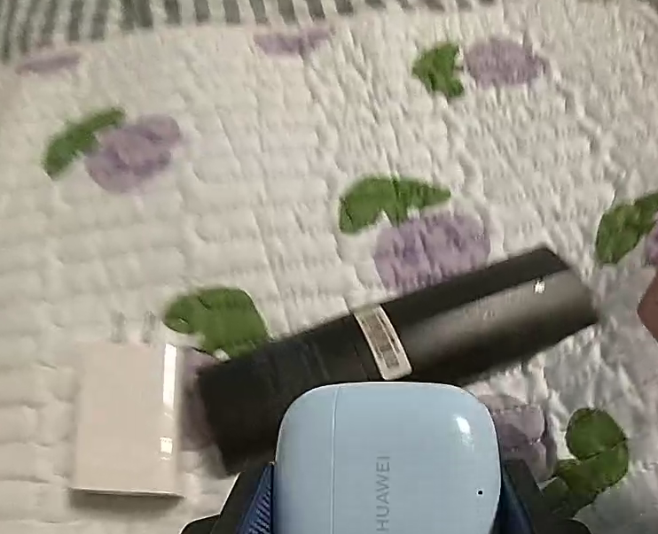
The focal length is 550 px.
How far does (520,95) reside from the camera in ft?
0.849

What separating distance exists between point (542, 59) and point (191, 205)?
0.197 m

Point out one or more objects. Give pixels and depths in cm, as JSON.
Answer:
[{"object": "white charger plug", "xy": [130, 434], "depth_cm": 17.0}, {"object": "light blue earbud case", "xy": [392, 491], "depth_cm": 9.8}, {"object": "black cylinder", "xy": [405, 341], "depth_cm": 18.4}]

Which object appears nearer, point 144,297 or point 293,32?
point 144,297

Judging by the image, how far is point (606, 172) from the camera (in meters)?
0.223

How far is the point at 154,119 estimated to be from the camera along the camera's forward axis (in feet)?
0.827

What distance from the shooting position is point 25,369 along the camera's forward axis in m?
0.194

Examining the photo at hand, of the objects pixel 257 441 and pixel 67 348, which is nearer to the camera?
pixel 257 441

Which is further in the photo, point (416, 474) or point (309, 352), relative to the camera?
point (309, 352)

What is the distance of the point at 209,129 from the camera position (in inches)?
9.90

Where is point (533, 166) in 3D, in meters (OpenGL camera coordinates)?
(0.093, 0.048, -0.237)

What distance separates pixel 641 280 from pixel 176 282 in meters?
0.180

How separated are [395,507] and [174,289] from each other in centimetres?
14.4

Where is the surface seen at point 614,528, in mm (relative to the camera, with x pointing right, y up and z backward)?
(88, -80, -138)

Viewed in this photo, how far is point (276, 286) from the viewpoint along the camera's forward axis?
0.216m

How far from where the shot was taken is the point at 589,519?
0.145m

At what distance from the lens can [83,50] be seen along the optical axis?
0.278 m

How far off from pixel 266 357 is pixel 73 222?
0.371 ft
